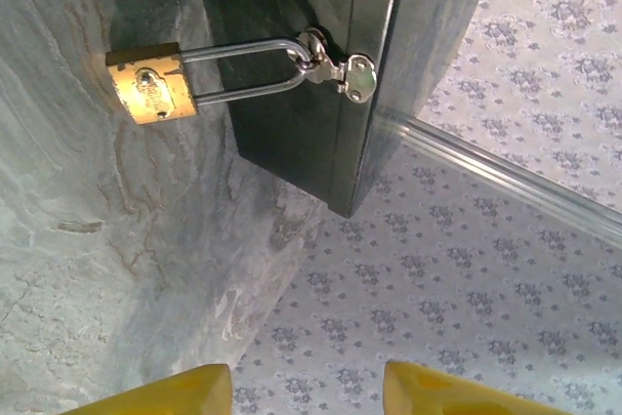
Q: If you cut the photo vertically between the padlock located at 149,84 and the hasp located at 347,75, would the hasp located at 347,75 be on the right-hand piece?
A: yes
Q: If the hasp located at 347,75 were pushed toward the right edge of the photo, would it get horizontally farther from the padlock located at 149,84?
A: yes
